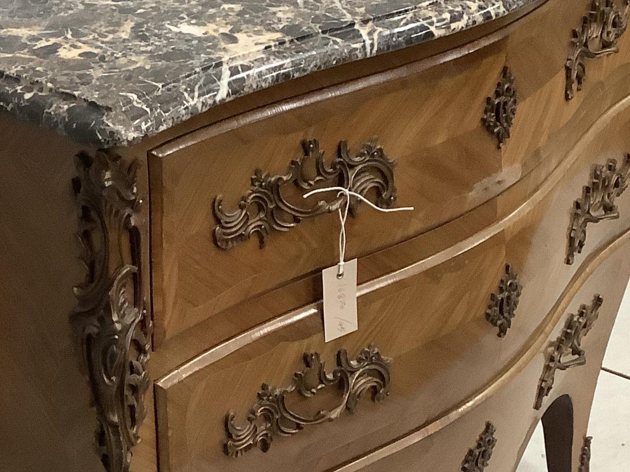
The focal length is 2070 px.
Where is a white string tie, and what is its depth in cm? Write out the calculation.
Location: (346, 210)
Edges: (304, 197), (413, 205)
Span in the image = √((413 − 304)² + (205 − 197)²) = 109 px
Real span ≈ 10.4 cm
Distance = focal length × real span ÷ span in the image = 2070 × 10.4 ÷ 109 = 197.5 cm
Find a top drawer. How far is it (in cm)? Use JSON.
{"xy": [392, 148], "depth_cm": 199.7}
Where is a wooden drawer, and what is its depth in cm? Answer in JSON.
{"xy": [395, 344], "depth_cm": 210.0}
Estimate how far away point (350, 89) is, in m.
1.928
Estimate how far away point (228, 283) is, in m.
1.920
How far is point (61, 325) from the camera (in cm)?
187.9
